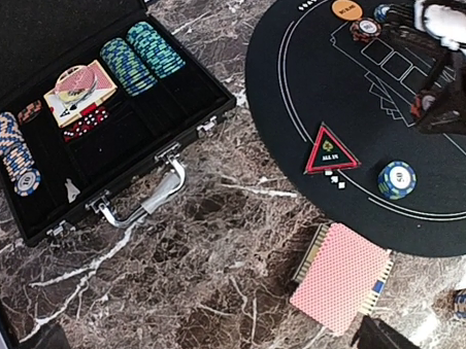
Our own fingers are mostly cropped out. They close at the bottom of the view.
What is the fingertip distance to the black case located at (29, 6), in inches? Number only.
17.7

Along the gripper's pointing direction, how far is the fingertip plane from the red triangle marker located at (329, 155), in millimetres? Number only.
298

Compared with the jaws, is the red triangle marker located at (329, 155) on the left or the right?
right

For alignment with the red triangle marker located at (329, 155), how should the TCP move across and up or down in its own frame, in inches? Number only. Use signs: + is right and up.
(5.5, -2.7)

